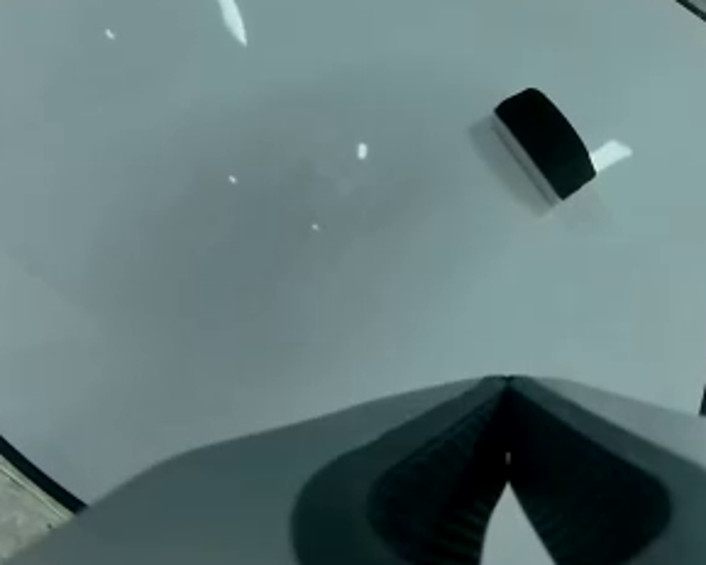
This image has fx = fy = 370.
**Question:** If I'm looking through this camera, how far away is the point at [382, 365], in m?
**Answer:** 0.297 m

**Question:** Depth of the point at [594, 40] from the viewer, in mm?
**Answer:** 292 mm

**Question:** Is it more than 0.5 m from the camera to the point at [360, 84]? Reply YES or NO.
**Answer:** NO

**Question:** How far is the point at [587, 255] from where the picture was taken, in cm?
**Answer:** 28.5 cm

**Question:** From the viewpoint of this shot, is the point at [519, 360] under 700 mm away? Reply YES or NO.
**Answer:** YES

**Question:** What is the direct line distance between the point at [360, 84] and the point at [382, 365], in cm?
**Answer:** 24.1 cm

